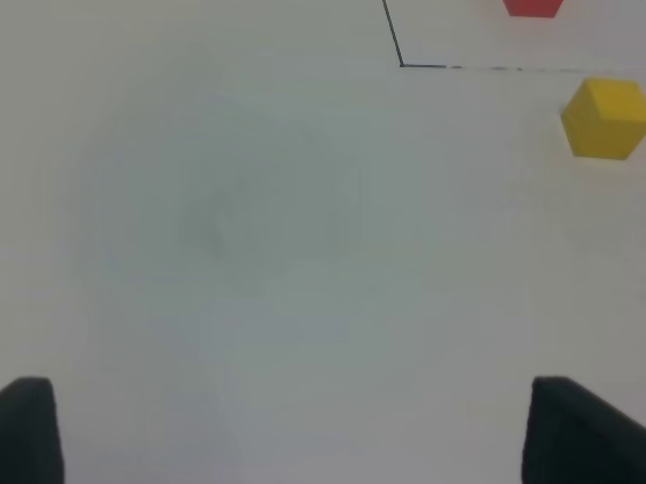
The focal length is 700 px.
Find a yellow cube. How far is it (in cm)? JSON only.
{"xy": [603, 118], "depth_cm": 47.7}
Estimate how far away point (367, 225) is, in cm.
44.3
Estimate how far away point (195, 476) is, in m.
0.34
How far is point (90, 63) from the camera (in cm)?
49.9
